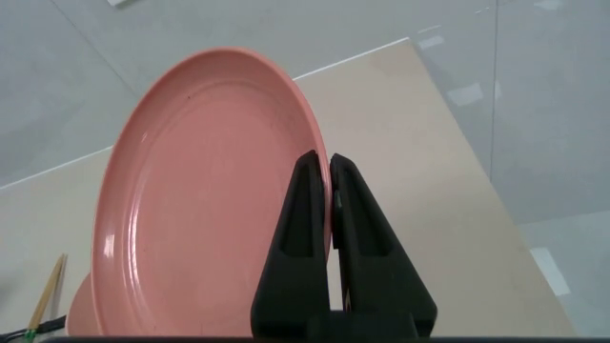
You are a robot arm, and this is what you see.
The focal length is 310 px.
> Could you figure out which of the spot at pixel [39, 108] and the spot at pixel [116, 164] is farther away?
spot at pixel [39, 108]
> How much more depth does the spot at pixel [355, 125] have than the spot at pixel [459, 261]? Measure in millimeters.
201
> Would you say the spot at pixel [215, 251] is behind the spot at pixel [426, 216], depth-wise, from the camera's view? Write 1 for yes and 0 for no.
0
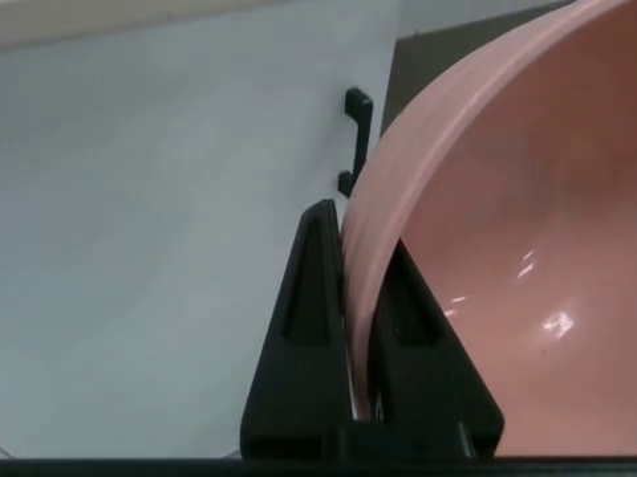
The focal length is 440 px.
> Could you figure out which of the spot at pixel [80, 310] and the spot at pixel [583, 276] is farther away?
spot at pixel [80, 310]
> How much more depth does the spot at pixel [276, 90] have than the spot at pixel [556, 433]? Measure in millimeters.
175
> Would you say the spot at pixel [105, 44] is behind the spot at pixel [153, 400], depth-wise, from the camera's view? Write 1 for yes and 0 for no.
0
